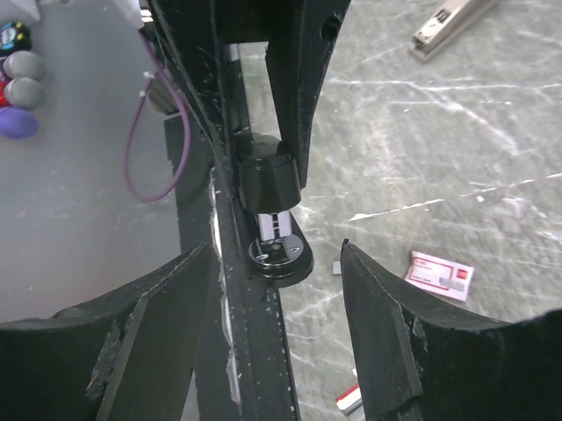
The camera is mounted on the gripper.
[request] Depth estimate for the surface at (490, 175), please. Report lengths in centimetres.
[reply] 40.3 centimeters
[request] camera to the surface at (426, 237) longer than camera to the surface at (144, 51)?
[reply] no
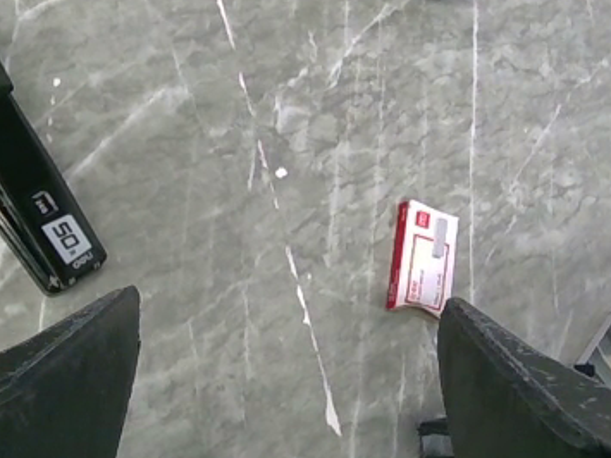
[request] Depth estimate for the surface at (33, 281), please. Report lengths in centimetres.
[reply] 31.7 centimeters
[request] camera to the surface at (591, 0) longer than camera to the surface at (382, 128)?
[reply] yes
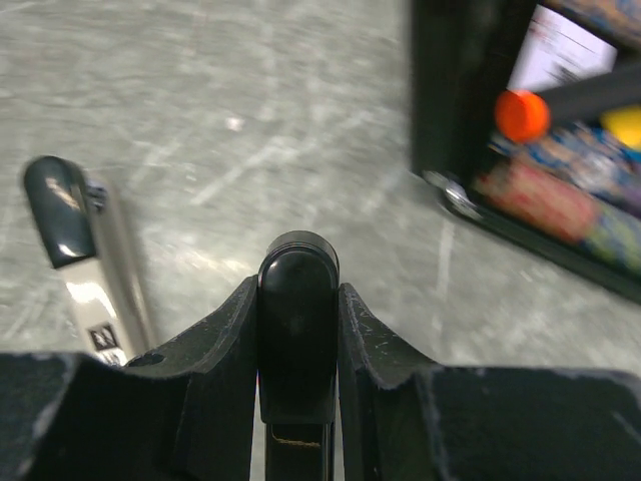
[request] Depth estimate for the surface at (520, 180), please. Report lengths in centimetres.
[reply] 27.0 centimeters
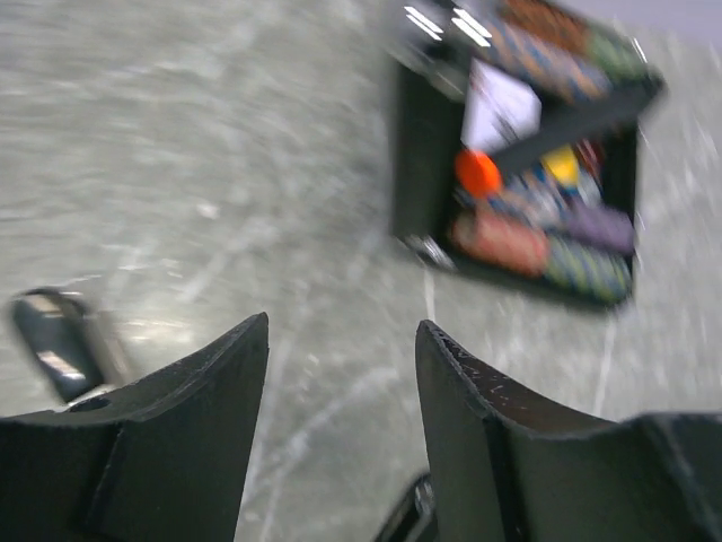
[request] Depth estimate for the surface at (666, 255), please. Report lengths in centimetres.
[reply] 46.9 centimeters
